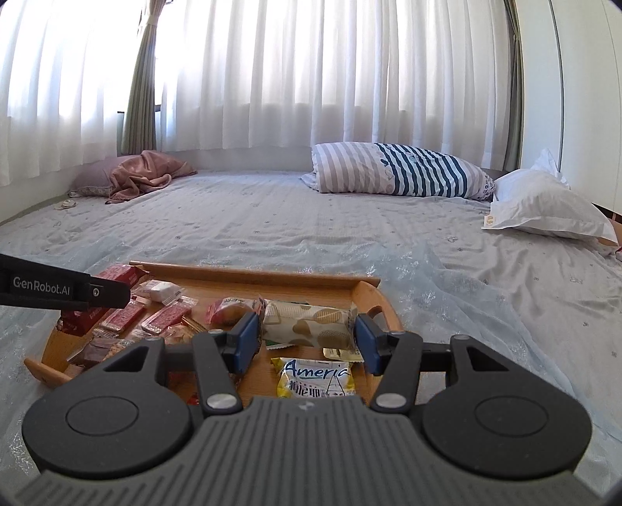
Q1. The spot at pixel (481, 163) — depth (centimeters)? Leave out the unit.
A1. 151.8

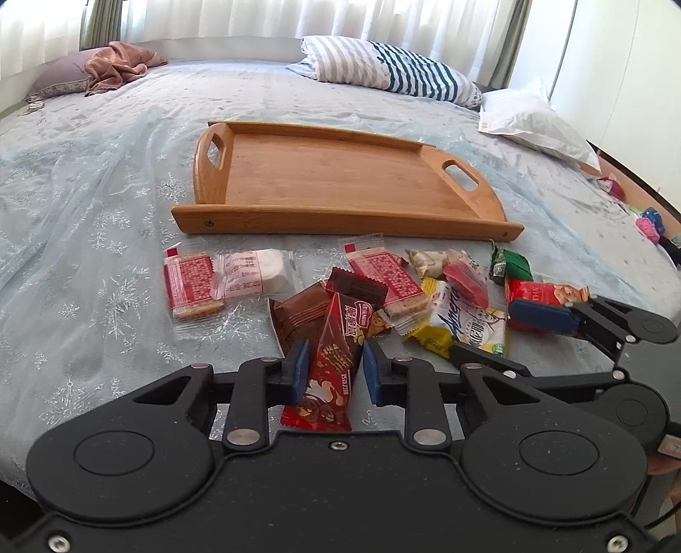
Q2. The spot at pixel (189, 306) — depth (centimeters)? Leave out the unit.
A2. 18.5

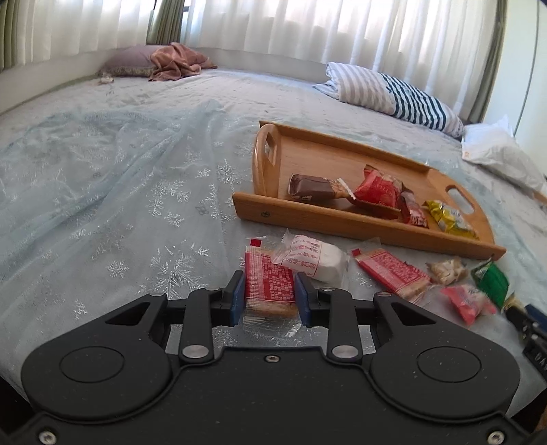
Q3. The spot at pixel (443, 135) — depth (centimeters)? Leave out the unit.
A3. 110.4

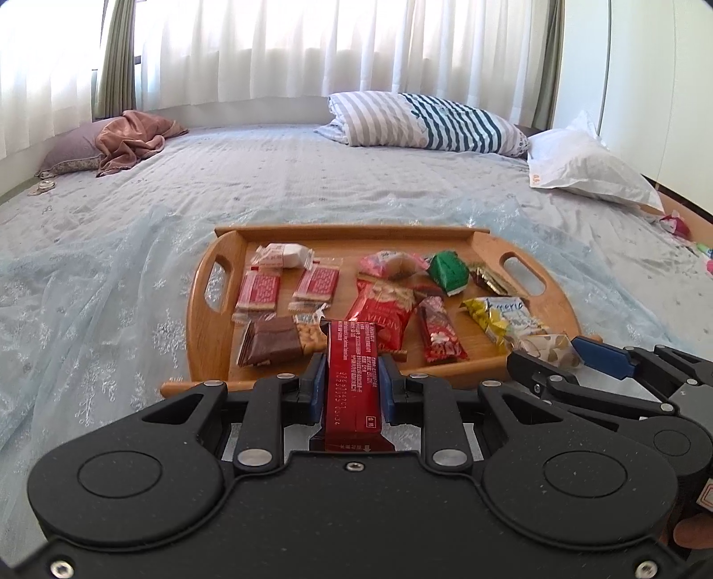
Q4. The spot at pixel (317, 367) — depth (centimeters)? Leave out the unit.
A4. 12.7

